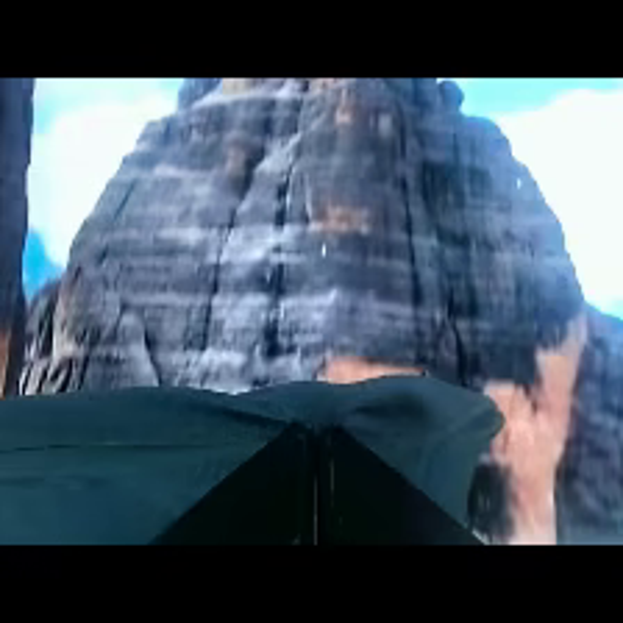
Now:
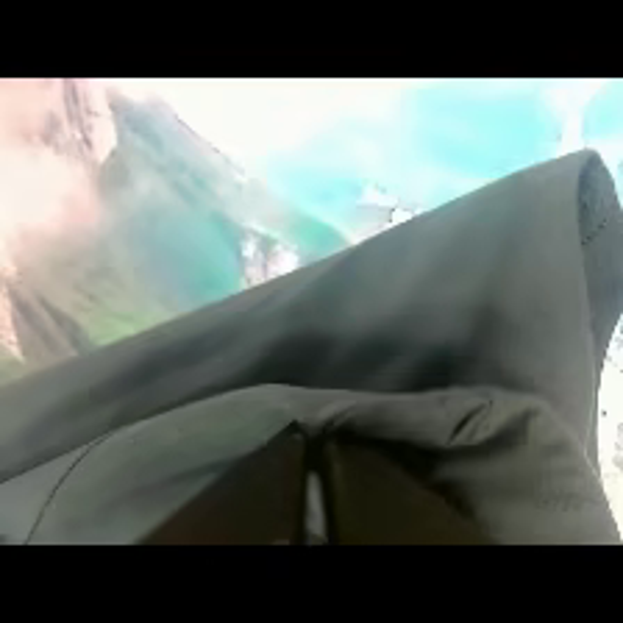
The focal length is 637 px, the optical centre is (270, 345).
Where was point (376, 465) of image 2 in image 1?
on the gripper
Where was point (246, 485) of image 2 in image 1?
on the gripper
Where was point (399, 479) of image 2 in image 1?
on the gripper
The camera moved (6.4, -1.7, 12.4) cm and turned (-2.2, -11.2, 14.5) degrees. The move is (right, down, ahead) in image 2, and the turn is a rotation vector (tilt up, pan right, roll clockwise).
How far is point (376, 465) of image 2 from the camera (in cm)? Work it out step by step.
In image 1: it moves with the camera, so can't triangulate
Depth by eye ~ 13.1 cm
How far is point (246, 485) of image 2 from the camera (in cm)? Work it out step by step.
In image 1: it moves with the camera, so can't triangulate
Depth by eye ~ 11.9 cm
